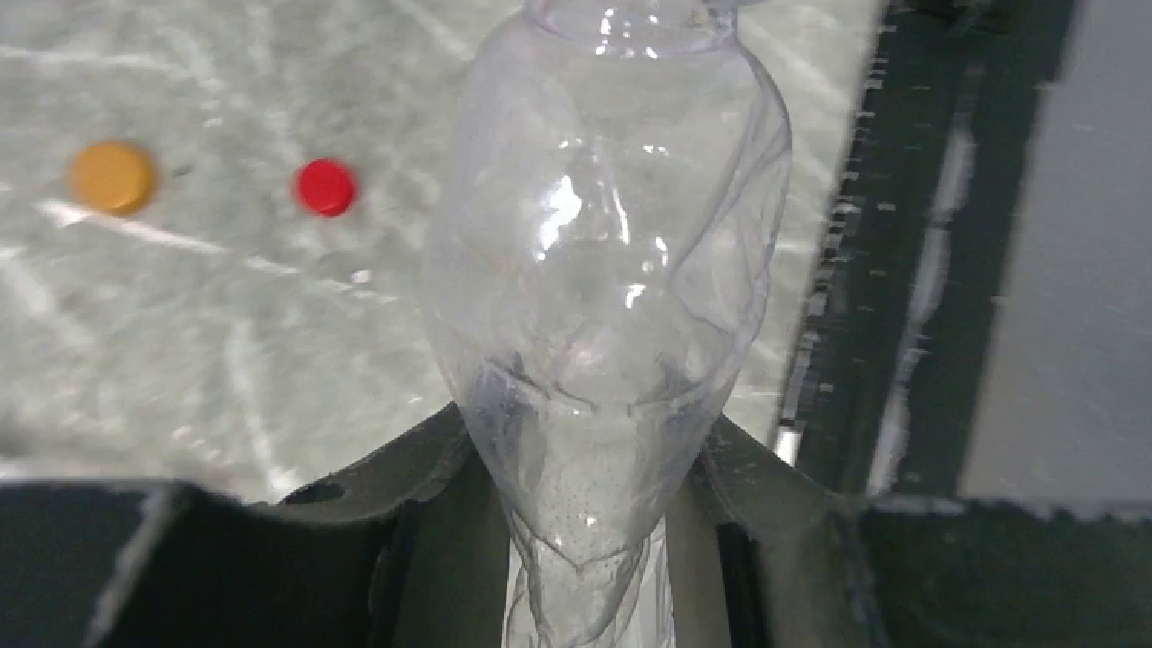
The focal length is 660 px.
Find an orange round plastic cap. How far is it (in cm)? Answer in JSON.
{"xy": [109, 166], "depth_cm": 35.4}
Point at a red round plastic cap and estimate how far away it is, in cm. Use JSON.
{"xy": [322, 184], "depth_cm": 36.8}
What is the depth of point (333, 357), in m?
0.371
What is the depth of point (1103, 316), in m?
0.426
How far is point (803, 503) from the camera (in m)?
0.074
